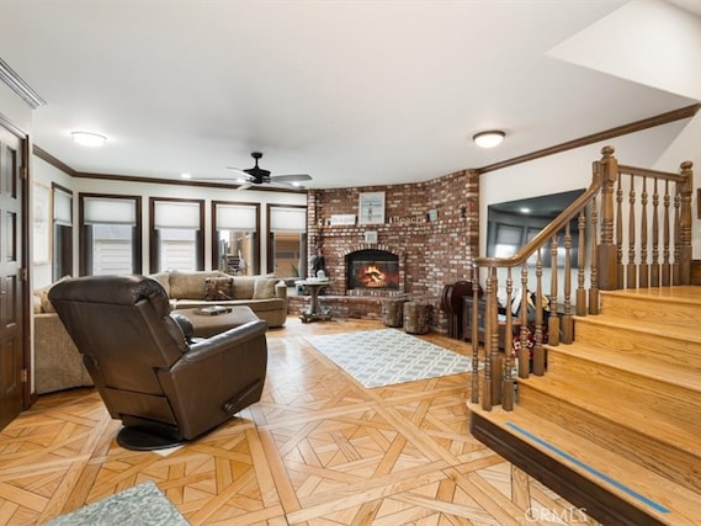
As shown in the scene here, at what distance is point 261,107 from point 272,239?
4160mm

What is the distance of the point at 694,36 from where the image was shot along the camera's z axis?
112 inches

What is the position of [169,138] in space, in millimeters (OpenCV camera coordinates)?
(-2032, -1404, 4165)

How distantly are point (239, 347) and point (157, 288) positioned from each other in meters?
0.72

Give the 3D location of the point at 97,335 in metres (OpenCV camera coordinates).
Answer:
(-1.46, 0.42, 2.17)

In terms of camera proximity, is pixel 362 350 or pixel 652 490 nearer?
pixel 652 490

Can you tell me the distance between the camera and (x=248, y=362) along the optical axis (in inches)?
102

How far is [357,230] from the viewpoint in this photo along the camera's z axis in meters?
7.00

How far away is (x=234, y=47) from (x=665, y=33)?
3264mm

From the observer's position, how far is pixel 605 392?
2014 millimetres

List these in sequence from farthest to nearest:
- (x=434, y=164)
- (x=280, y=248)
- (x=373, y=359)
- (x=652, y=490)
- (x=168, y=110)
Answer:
(x=280, y=248), (x=434, y=164), (x=373, y=359), (x=168, y=110), (x=652, y=490)

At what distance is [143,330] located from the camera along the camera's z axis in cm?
201

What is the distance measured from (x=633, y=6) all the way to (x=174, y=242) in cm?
683

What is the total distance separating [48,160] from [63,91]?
265cm

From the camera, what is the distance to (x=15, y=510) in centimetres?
179

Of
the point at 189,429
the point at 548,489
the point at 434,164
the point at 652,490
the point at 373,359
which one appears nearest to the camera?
the point at 652,490

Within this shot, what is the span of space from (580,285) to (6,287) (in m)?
4.08

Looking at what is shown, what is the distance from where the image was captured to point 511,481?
189 centimetres

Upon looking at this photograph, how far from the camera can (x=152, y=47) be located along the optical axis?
2.32 meters

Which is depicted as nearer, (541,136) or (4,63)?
(4,63)

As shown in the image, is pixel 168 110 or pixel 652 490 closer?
pixel 652 490

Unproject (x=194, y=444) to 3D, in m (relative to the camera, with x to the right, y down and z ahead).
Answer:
(-0.99, 1.15, 2.35)

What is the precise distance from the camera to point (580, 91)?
9.11 feet
